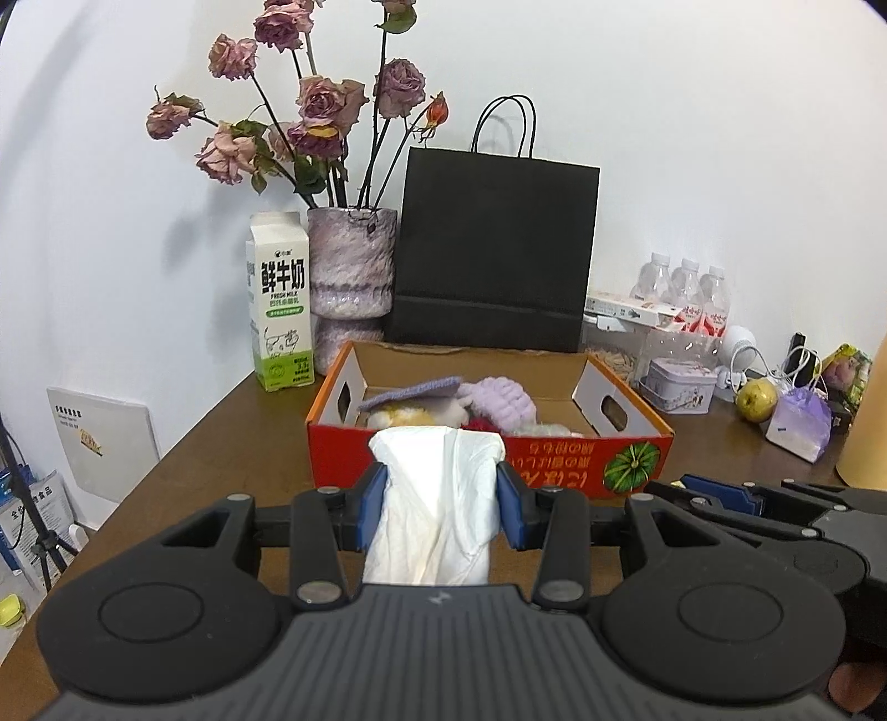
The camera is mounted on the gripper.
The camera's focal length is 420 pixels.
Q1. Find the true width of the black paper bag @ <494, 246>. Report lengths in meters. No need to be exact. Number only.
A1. 0.25

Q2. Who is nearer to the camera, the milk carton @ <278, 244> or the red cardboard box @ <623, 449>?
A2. red cardboard box

